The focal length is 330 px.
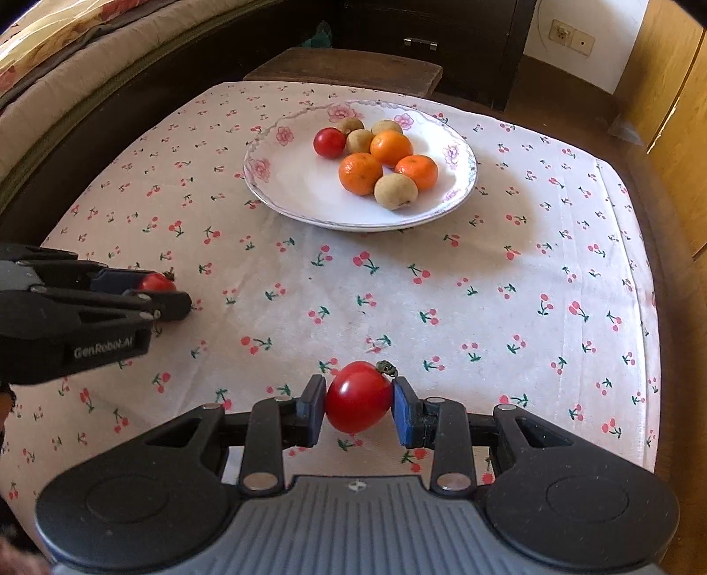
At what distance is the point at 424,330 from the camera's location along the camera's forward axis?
0.654 feet

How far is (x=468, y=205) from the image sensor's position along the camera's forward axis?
0.827ft

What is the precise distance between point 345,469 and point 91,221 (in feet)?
1.055

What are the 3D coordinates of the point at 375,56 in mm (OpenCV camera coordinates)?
(31, -405, 419)

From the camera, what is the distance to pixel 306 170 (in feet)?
0.865

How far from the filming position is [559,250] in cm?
22.9

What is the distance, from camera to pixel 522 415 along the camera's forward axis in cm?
8.1

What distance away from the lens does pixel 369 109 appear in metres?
0.284

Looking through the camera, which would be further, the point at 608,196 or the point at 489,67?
the point at 489,67

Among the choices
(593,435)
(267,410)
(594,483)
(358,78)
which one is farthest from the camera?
(358,78)

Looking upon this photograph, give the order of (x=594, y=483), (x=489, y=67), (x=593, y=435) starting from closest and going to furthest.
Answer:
(x=594, y=483)
(x=593, y=435)
(x=489, y=67)

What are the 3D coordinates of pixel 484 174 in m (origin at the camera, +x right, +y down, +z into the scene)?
(0.121, -0.126, 0.275)

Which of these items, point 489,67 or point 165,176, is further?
point 489,67

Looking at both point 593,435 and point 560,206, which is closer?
point 593,435

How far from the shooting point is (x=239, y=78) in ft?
1.640

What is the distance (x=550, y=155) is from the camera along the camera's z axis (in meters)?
0.295

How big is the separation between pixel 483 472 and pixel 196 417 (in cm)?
13.6

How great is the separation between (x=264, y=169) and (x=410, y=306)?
158mm

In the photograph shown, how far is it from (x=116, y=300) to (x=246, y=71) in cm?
61.3

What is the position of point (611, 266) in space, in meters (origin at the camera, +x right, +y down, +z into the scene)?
(0.221, -0.036, 0.220)

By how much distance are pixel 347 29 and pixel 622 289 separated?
94.3cm

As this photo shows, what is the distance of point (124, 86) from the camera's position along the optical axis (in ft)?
0.935

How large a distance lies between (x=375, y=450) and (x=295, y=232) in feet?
0.522
